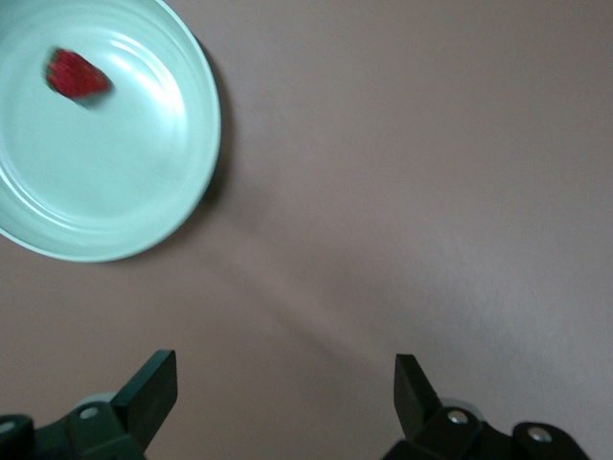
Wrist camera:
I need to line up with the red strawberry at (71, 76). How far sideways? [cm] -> Close to 14.8 centimetres to the left.
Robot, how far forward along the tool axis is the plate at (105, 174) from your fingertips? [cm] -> 12.0 centimetres or so.
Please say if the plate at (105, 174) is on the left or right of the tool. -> Pretty sure it's left.
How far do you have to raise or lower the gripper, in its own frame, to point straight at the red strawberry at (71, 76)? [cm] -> You'd move 15.9 centimetres up.
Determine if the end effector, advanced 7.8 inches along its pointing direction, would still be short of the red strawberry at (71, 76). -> No.
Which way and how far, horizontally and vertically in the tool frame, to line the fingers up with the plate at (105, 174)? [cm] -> Shift 14.2 centimetres to the left and 9.6 centimetres up.
